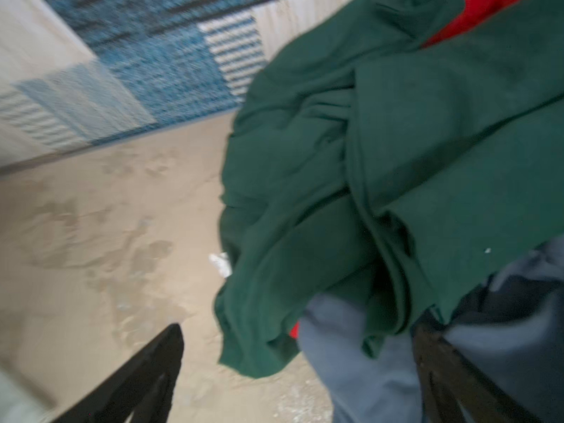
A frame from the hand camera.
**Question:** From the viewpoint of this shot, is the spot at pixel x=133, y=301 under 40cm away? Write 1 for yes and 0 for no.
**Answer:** 1

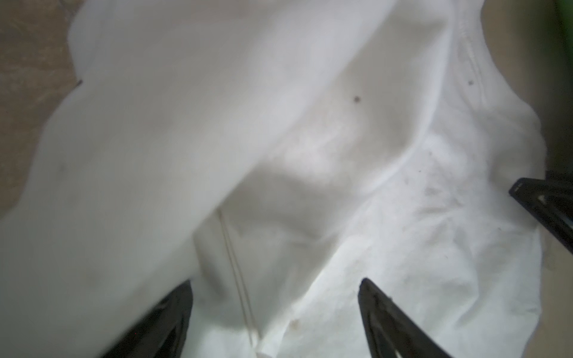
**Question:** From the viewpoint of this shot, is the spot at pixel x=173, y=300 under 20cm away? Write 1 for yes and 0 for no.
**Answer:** 1

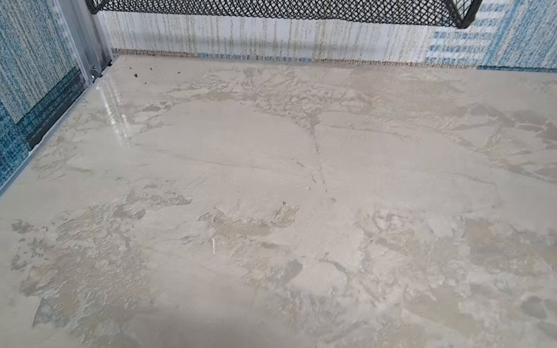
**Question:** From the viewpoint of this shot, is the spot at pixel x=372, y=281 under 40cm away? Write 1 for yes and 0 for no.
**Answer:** 1

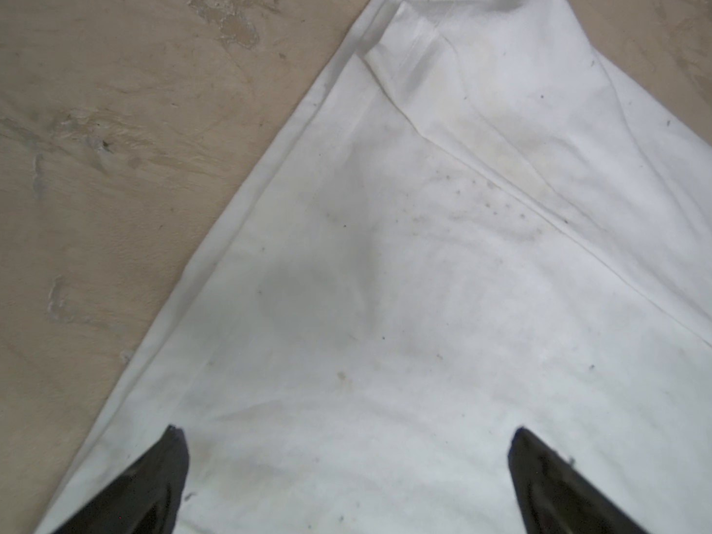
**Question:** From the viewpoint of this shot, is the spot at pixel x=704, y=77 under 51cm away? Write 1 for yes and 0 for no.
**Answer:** 1

